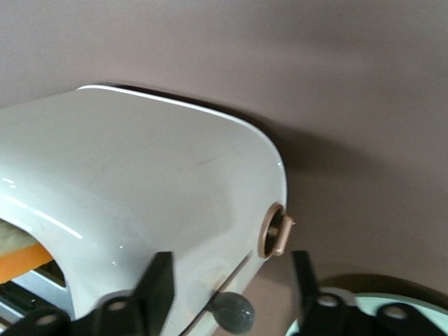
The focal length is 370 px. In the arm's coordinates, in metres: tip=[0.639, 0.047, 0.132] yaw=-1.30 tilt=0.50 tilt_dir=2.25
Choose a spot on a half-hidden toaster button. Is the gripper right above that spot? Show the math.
Half-hidden toaster button: pixel (233, 312)
Spot straight below the gripper: (328, 153)
Offset right in the picture ≈ -0.012 m
Offset up in the picture ≈ -0.046 m
Picture right, in the arm's axes = (cos(yaw), sin(yaw)) = (cos(-1.30), sin(-1.30)) = (0.267, -0.964)
Picture up, in the arm's axes = (-sin(yaw), cos(yaw)) = (0.964, 0.267)
Move = offset right × picture right + offset up × picture up = -0.012 × (0.267, -0.964) + (-0.046) × (0.964, 0.267) = (-0.048, -0.001) m
Goal = tip + move = (0.639, 0.047) + (-0.048, -0.001) = (0.591, 0.046) m
Distance to move = √((-0.048)² + (-0.001)²) = 0.048 m
Lined up (within 0.02 m)? 0.048 ≥ 0.02, so no
